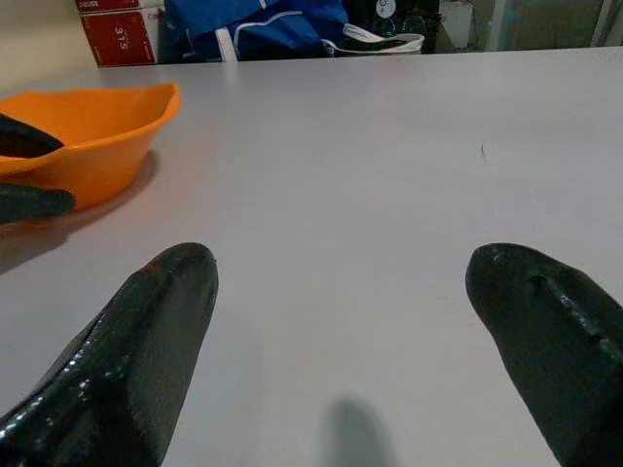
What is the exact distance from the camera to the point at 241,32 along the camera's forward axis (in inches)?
28.80

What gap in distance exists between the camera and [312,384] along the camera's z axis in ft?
0.484

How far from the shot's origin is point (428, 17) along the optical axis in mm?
1017

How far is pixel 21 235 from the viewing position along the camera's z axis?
10.04 inches

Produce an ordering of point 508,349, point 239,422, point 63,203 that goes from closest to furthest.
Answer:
point 508,349 < point 239,422 < point 63,203

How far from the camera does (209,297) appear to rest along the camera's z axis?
0.098m

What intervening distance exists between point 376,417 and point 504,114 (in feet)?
1.146

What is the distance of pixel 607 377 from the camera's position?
0.061 m

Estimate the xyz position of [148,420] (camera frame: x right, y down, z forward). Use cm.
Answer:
(-2.6, 3.1, 6.4)

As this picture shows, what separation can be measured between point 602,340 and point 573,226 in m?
0.188

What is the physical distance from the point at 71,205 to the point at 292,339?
0.560 ft

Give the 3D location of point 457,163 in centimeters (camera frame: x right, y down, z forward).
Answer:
(10.9, -5.0, 29.9)

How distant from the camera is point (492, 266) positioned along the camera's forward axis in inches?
3.61

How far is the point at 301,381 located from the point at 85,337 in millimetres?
99

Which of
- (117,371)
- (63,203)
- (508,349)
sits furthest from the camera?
(63,203)

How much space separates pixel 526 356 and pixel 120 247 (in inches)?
8.77

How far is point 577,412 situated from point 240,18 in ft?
2.634

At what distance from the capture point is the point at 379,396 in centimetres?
14.2

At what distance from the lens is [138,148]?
0.276m

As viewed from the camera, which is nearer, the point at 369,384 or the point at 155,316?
the point at 155,316

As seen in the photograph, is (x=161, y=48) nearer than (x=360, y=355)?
No

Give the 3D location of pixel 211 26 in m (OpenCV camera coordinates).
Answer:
(-0.187, -0.377, 0.732)

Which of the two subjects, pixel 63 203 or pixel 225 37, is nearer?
pixel 63 203
